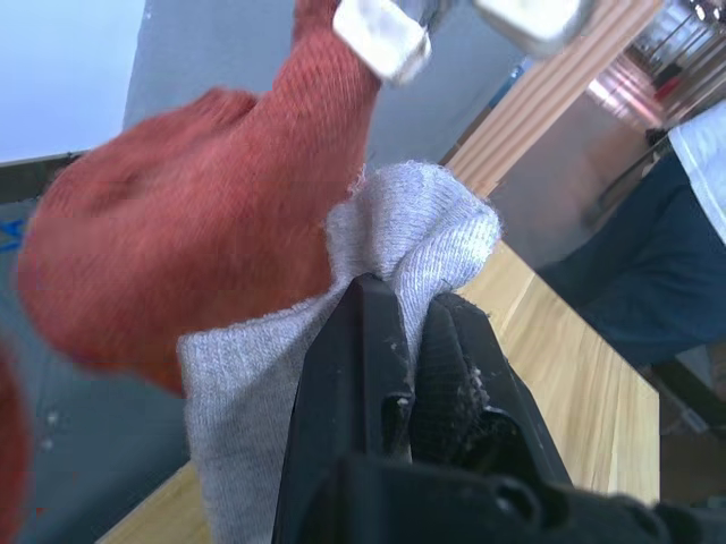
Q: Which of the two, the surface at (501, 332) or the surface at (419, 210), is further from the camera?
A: The surface at (501, 332).
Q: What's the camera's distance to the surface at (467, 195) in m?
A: 0.103 m.
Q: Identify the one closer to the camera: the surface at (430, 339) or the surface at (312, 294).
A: The surface at (430, 339).
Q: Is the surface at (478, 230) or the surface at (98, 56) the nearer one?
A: The surface at (478, 230).
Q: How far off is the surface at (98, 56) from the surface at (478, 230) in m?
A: 0.839 m.
